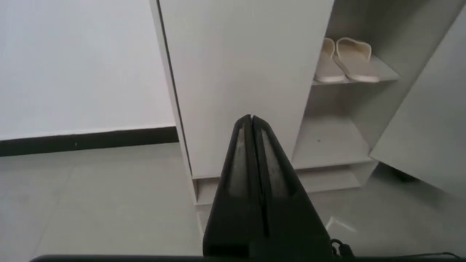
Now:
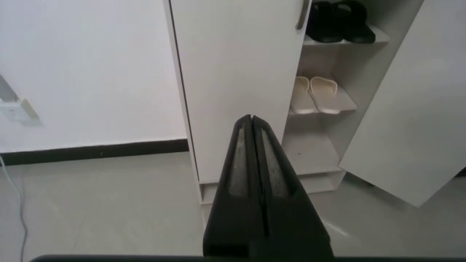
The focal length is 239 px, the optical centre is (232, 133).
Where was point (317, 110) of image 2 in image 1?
[348, 79]
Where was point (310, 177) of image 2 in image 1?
[330, 171]
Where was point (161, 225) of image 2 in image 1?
[144, 233]
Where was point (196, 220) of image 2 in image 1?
[189, 225]
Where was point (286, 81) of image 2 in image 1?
[315, 22]
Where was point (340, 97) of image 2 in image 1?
[375, 65]
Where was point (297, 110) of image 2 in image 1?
[323, 79]
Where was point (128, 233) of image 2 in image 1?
[102, 243]
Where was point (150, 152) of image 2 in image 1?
[135, 143]
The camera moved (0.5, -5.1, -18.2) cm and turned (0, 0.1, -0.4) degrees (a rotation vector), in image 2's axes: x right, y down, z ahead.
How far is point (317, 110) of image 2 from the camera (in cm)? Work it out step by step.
Same point in image 1: (348, 79)
Lens distortion: small
With the camera's turn undone = (348, 79) rotated by (0, -0.1, 0.4) degrees = (348, 80)
Disparity in x = 348 − 317 = 31 px
Pixels from centre = 348 − 232 = 116 px
Depth = (focal length × move right − pixels from centre × move ahead) / disparity = (239 × 0.5 − 116 × (-18.2)) / 31 = (119.5 − (-2111.2)) / 31 = 2230.7 / 31 = 72.0 cm
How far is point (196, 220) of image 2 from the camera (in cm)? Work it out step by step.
Same point in image 1: (189, 225)
Lens distortion: small
With the camera's turn undone = (189, 225) rotated by (0, -0.1, 0.4) degrees = (188, 225)
Disparity in x = 188 − 196 = -8 px, too small to triangulate
Depth by eye ≈ 87.3 cm
